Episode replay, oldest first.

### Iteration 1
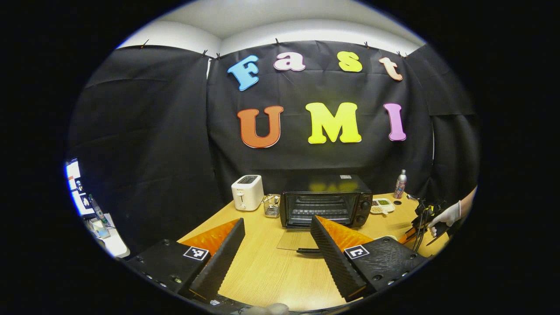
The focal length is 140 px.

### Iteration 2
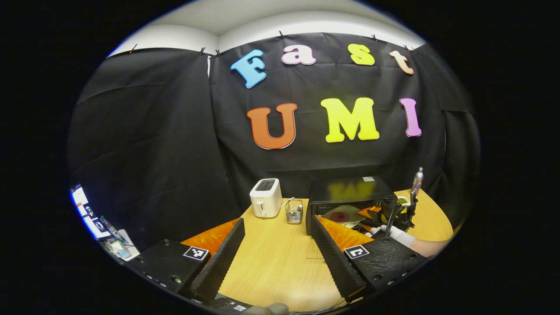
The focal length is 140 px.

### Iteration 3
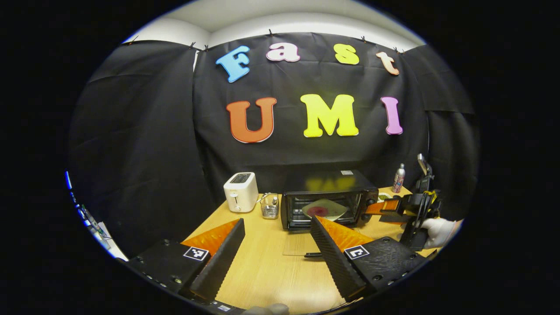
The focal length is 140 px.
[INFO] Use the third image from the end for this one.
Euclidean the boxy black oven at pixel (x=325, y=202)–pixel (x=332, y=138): 0.420 m
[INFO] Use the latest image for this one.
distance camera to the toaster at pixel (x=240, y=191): 0.548 m
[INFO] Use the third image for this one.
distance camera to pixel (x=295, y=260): 0.306 m
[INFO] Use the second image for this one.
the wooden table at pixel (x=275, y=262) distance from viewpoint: 0.352 m
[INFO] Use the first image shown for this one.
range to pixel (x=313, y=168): 0.801 m
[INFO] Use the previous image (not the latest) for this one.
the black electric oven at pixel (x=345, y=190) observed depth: 0.457 m
